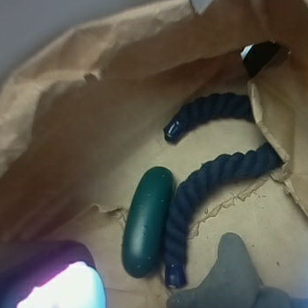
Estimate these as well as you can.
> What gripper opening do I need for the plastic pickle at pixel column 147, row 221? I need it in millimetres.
24mm
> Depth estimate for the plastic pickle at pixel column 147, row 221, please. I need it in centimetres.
18.1cm
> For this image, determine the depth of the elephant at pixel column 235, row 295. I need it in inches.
6.1in
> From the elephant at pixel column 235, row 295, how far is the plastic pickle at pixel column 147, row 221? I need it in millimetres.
67mm
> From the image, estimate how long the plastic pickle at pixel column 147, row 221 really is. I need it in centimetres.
7.1cm
